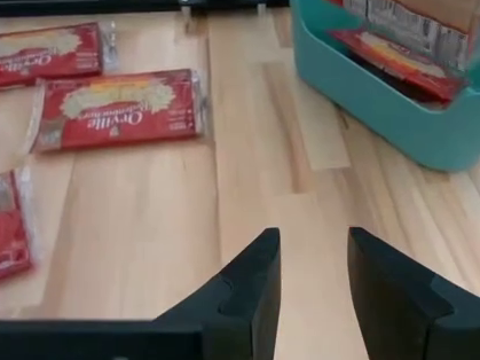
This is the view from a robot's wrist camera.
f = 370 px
Operator: Which way, right or left, is the correct direction to pan the camera to centre the teal basket at (443,139)?
Robot: right
Operator: Is the teal basket at (443,139) neither left of the centre nor in the exact middle of the photo?
Robot: yes
Operator: Suppose the left side of the image were blacked out. Would the red packet at (118,110) be hidden?
Robot: yes
